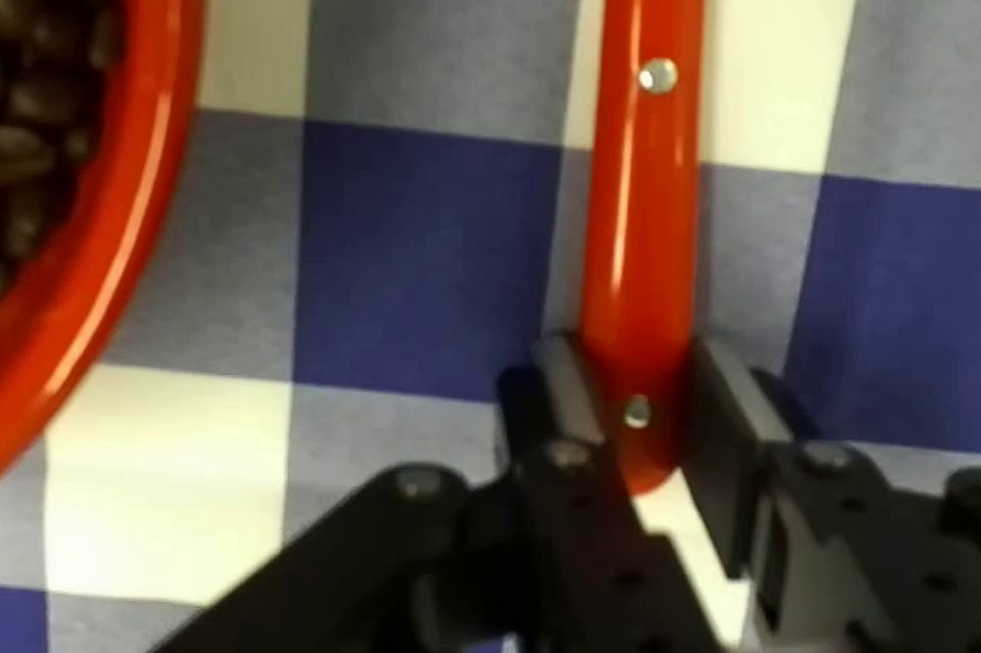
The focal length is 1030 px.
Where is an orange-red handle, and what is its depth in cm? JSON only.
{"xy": [651, 180], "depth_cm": 15.1}
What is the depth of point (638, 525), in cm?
10.7
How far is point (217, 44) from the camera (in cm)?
15.7
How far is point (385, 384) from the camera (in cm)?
17.1
